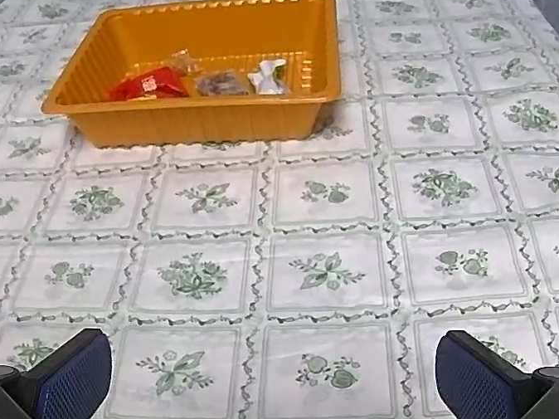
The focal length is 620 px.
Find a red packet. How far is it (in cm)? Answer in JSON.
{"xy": [157, 82], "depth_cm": 62.8}
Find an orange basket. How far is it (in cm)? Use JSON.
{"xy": [226, 34], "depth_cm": 68.8}
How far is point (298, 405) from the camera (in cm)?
37.0
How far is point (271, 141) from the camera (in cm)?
57.9
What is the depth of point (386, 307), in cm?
42.1
